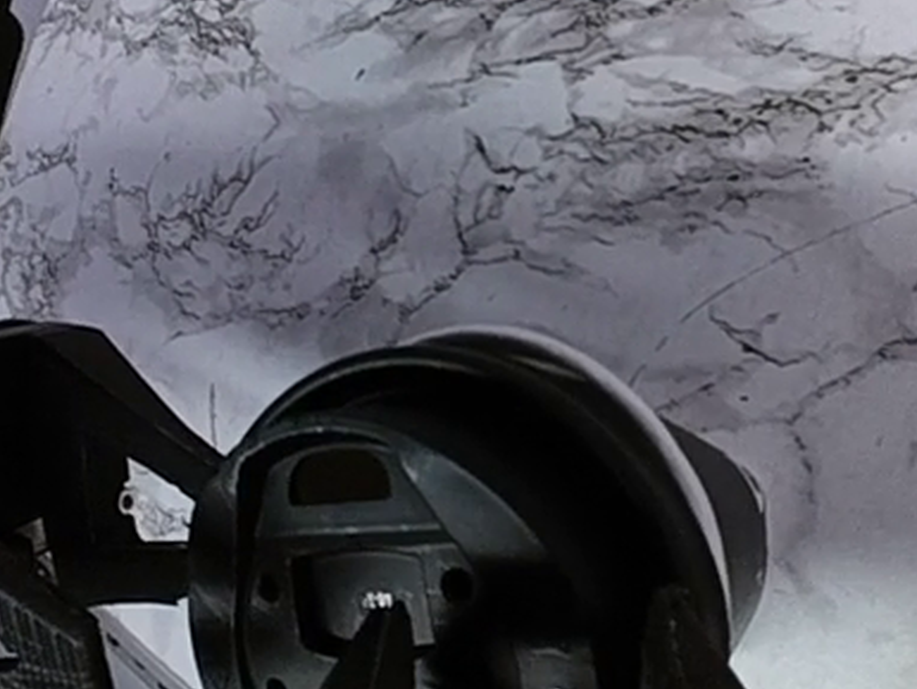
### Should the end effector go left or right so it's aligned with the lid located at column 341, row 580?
Left

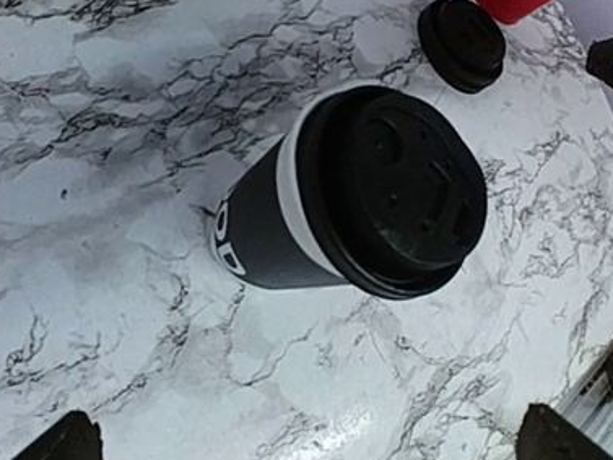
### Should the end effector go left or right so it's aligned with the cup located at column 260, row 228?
Left

